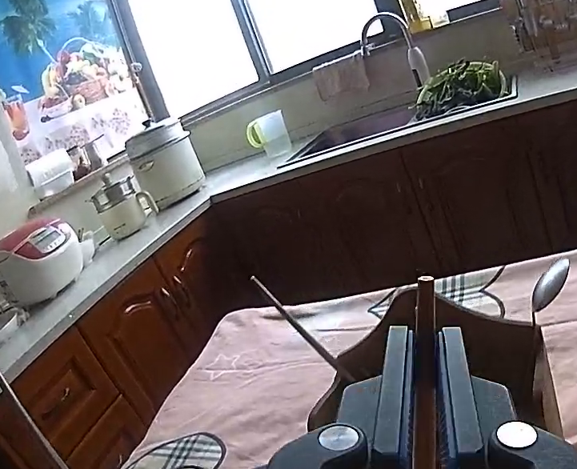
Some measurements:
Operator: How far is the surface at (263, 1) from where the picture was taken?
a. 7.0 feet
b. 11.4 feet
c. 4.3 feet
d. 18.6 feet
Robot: a
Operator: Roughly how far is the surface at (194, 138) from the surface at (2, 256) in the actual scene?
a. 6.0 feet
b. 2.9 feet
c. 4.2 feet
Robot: c
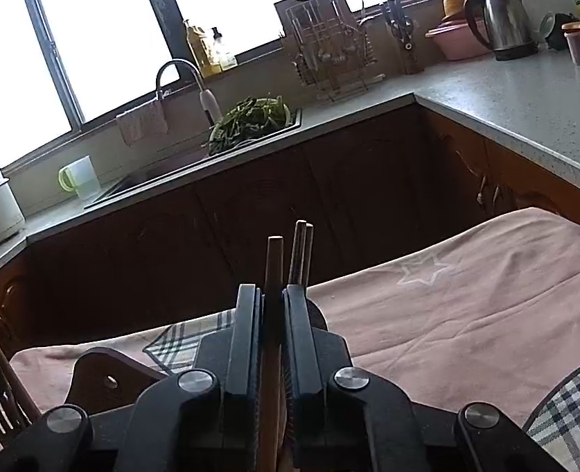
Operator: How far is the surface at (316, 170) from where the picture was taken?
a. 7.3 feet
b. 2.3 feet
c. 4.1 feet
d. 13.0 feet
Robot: c
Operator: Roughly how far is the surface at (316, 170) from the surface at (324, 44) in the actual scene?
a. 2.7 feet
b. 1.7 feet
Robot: b
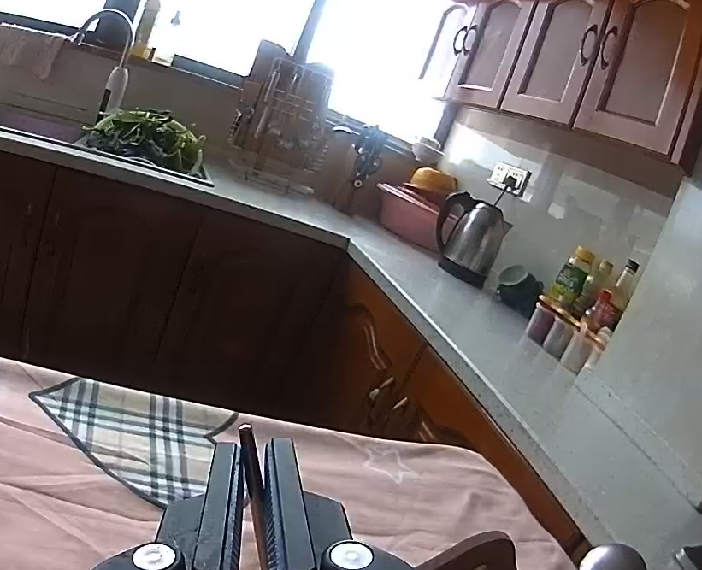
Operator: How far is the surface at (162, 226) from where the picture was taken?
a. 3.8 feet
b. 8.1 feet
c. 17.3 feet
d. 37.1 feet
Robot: a
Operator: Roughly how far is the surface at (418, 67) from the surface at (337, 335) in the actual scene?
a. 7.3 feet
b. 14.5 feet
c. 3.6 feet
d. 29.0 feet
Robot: c
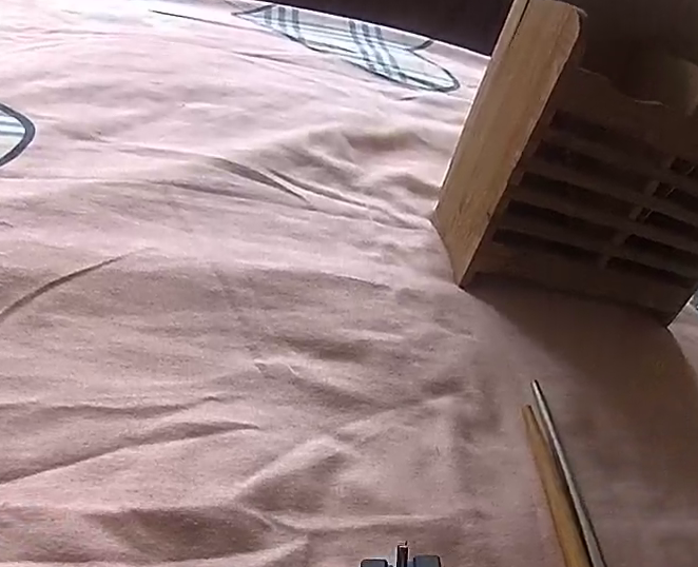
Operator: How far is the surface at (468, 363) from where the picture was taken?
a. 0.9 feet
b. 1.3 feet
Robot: a
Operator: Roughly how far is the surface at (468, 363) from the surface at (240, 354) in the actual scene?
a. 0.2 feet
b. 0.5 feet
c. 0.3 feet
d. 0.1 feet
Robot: c
